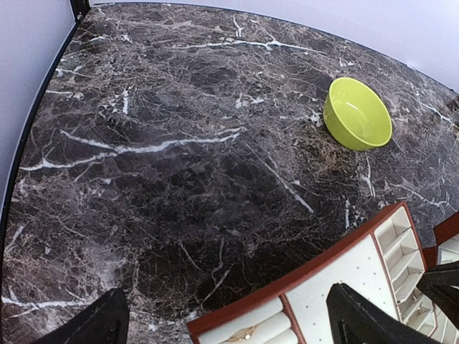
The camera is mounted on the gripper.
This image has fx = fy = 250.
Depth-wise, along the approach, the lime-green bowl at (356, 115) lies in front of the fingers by twenty-eight centimetres.
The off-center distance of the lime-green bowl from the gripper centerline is twenty centimetres right.
